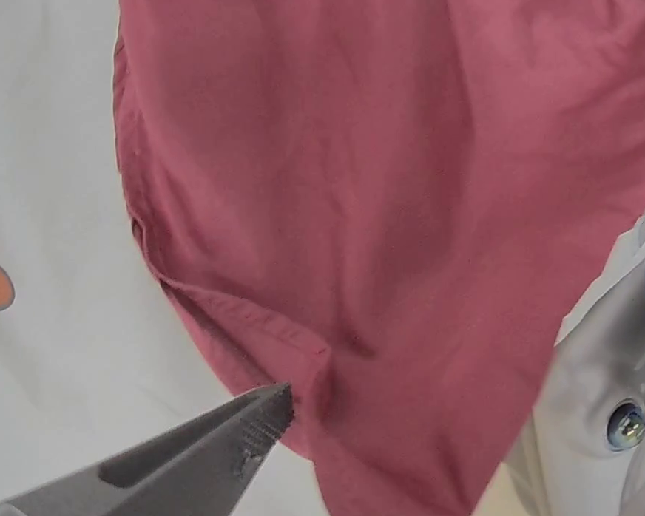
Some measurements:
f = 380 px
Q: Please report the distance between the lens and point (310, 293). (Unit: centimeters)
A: 15 centimeters.
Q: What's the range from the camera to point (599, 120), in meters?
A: 0.14 meters.
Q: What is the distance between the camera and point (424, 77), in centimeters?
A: 14 centimeters.
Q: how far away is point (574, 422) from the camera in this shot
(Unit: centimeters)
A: 28 centimeters.
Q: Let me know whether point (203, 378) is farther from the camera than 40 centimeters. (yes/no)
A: No.
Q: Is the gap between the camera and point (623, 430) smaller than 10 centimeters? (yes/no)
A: No.
